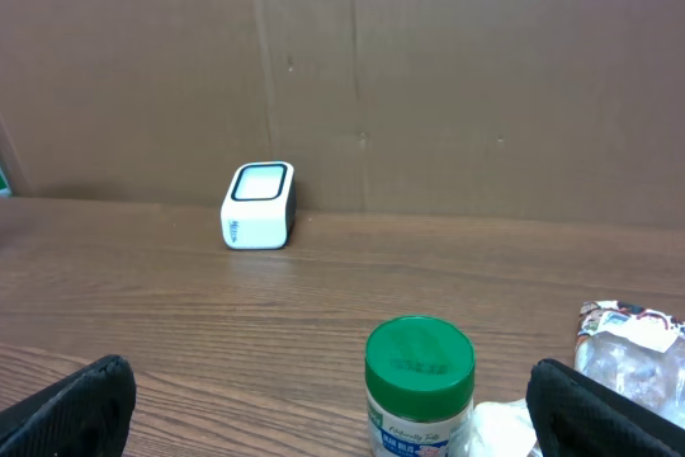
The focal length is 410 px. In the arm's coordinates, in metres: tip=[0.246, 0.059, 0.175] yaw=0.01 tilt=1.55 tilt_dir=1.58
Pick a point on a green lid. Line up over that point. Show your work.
Green lid: pixel (420, 354)
Spot straight below the gripper: below the image
Gap right in the image ≈ 0.042 m
Gap up in the image ≈ 0.115 m
Image right, in the arm's axes = (cos(yaw), sin(yaw)) = (cos(0.01), sin(0.01)) = (1.000, 0.010)
Image up, in the arm's axes = (-sin(yaw), cos(yaw)) = (-0.010, 1.000)
Move = gap right × image right + gap up × image up = 0.042 × (1.000, 0.010) + 0.115 × (-0.010, 1.000) = (0.041, 0.115) m
Target = tip + move = (0.246, 0.059) + (0.041, 0.115) = (0.287, 0.174) m
Length of the move = √(0.041² + 0.115²) = 0.122 m
Lined up before moving (within 0.02 m)? 0.122 ≥ 0.02, so no
